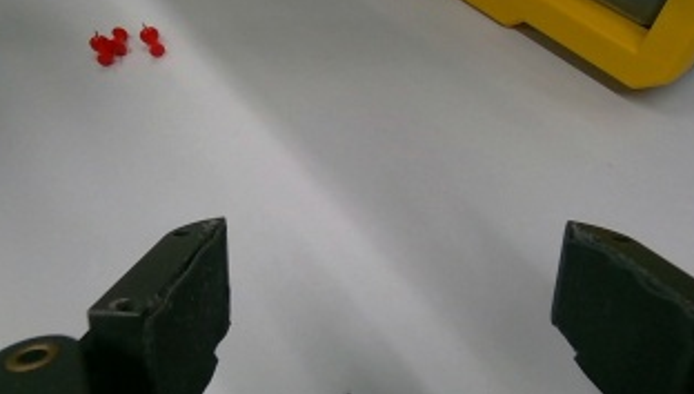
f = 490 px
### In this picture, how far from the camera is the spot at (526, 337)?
0.152 meters

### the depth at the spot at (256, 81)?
0.225 meters

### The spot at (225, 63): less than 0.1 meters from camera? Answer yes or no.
no

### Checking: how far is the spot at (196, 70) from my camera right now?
0.232 meters

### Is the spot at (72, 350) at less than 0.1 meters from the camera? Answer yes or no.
yes

